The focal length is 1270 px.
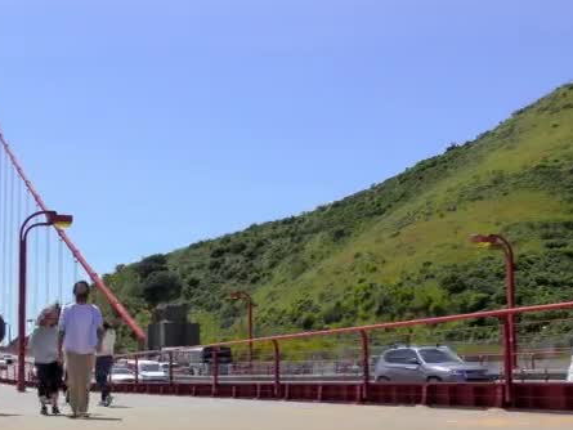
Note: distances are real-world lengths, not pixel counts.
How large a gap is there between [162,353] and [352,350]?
9.74m

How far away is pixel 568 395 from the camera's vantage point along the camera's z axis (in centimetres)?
1252

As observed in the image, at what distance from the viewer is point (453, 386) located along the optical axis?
14.4 meters

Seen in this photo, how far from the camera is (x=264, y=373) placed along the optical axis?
21.7 m

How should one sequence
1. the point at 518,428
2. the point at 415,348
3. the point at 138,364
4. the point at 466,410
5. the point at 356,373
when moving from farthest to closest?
the point at 138,364 → the point at 415,348 → the point at 356,373 → the point at 466,410 → the point at 518,428

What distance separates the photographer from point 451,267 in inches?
2889

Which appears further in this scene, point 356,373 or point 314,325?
point 314,325

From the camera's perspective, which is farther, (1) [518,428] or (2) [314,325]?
(2) [314,325]

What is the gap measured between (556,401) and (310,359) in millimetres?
7646

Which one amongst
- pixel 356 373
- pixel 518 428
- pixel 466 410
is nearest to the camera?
pixel 518 428

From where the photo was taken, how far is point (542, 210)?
260 ft

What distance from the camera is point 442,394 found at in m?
14.8

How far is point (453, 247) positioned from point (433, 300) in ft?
31.9

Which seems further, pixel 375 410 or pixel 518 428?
pixel 375 410

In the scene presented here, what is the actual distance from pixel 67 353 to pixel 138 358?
16.8m

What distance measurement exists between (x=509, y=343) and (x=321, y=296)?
218ft

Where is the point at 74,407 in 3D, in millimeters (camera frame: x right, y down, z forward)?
(-2305, 2089, 13879)

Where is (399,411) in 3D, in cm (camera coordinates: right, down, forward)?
(125, 217, 1403)

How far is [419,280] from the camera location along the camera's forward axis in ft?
241

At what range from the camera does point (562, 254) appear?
236 feet

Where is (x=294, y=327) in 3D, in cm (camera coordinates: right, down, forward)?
(46, 667, 7544)

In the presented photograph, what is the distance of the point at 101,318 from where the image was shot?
47.1ft

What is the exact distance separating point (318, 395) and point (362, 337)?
1878mm
